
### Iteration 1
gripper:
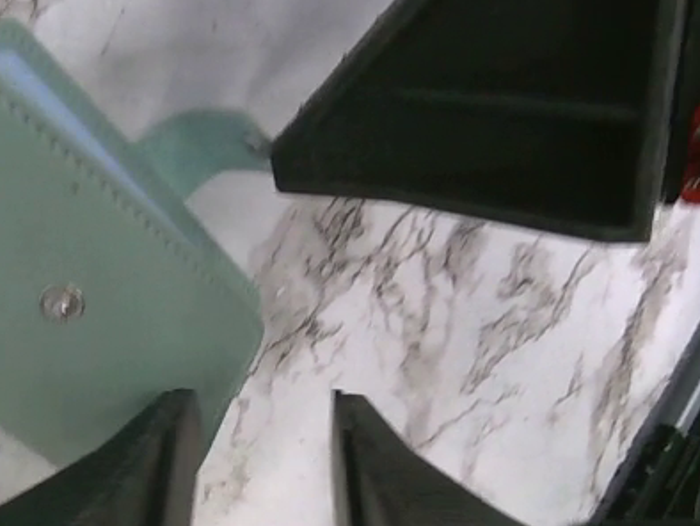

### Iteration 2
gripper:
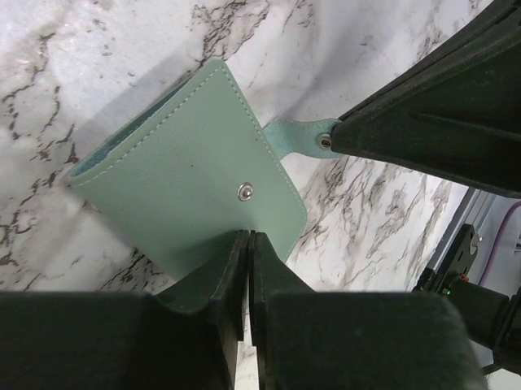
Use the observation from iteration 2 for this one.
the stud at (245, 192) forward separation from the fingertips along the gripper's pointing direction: 1.3 cm
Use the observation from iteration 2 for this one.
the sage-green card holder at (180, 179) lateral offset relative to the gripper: left by 2.5 cm
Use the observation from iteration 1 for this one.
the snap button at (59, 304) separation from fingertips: 4.7 cm
